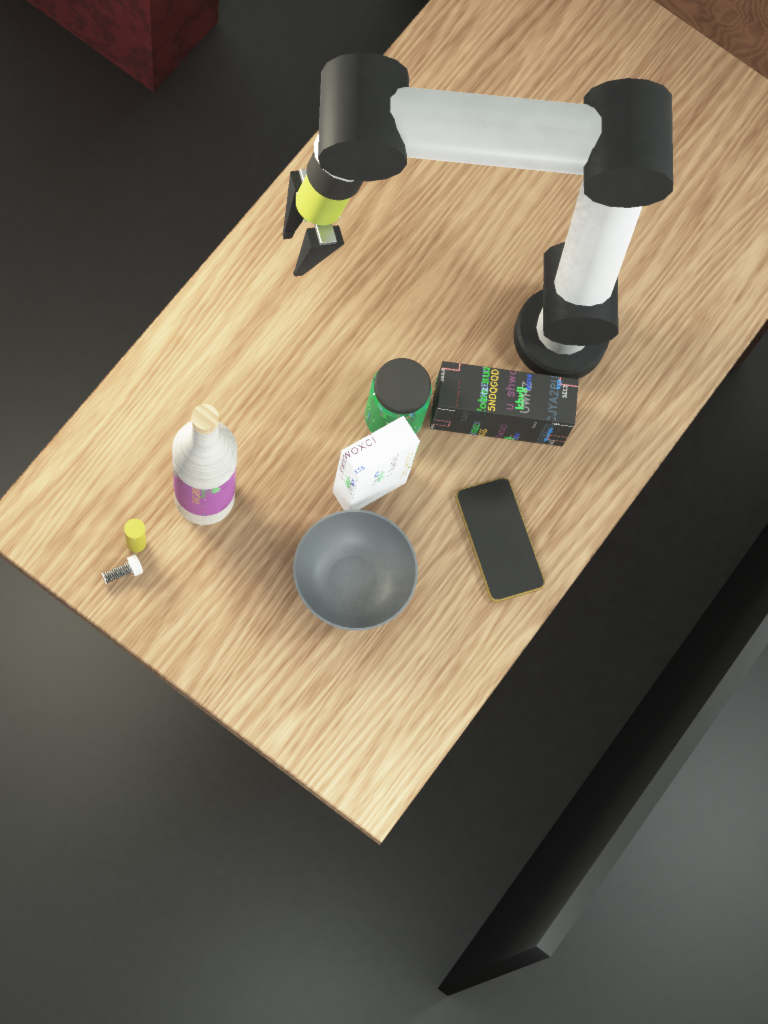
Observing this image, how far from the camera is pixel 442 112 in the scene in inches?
78.82

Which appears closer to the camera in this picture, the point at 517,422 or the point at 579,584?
the point at 517,422

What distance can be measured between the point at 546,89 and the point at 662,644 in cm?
104.7

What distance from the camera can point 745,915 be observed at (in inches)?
124.04

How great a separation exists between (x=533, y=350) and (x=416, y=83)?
42.6 centimetres

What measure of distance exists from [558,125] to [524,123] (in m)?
0.035

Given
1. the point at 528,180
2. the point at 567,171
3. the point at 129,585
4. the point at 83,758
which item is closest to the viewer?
the point at 567,171

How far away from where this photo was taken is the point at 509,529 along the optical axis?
8.042 ft

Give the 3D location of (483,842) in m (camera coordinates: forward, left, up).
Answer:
(3.146, -0.162, -0.539)

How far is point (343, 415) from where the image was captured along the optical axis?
97.78 inches

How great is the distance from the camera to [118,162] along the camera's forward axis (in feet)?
11.265

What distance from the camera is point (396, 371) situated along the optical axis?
7.795 feet

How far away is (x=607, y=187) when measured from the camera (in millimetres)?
2006

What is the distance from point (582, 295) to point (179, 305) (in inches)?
21.21

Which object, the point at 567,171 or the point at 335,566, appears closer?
the point at 567,171

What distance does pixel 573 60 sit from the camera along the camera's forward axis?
2663mm

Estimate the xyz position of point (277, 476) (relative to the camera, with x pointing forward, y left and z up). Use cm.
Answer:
(245.2, 13.5, 4.5)
